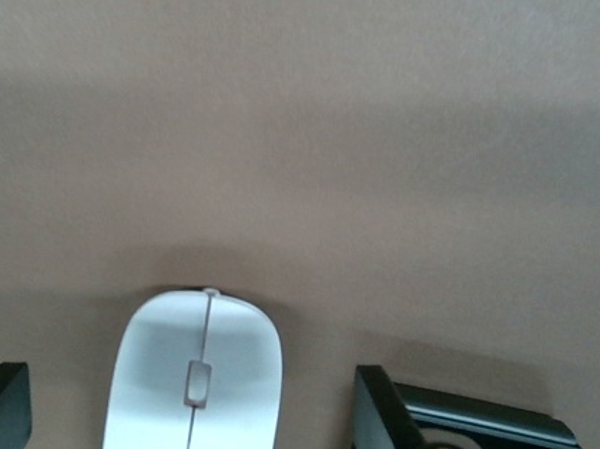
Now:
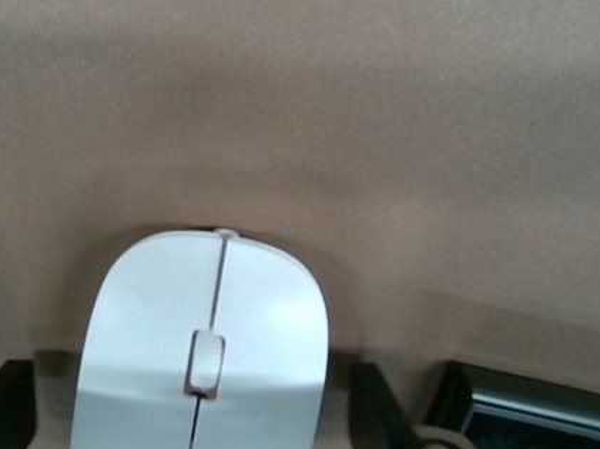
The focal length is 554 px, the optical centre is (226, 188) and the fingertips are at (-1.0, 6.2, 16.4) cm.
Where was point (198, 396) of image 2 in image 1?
[193, 406]
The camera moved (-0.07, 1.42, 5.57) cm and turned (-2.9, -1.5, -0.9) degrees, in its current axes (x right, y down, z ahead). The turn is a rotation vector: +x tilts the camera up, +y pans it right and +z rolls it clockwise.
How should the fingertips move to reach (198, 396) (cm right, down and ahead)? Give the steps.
Match in image 1: (193, 406)
Lens distortion: small
Without the rotation = (193, 406) rotated by (2.9, 1.5, 0.9) degrees = (205, 374)
Disparity in y = 374 − 396 = -22 px
Pixels from centre = 374 − 188 = 186 px
Depth = (focal length × move down − pixels from centre × move ahead) ÷ disparity = (554 × 1.42 − 186 × 5.57) ÷ (-22) = (786.68 − 1036.02) ÷ (-22) = -249.34 ÷ (-22) = 11.3 cm
Right of the camera = (x − centre x) × depth ÷ focal length = (198 − 226) × 11.3 ÷ 554 = -0.6 cm
Down from the camera = (y − centre y) × depth ÷ focal length = (396 − 188) × 11.3 ÷ 554 = 4.2 cm
Offset = (right, down, depth) − fingertips = (-0.6, 4.2, 11.3) − (-1.0, 6.2, 16.4) = (0.4, -2.0, -5.1) cm
Would the fingertips close on that exact spot? no
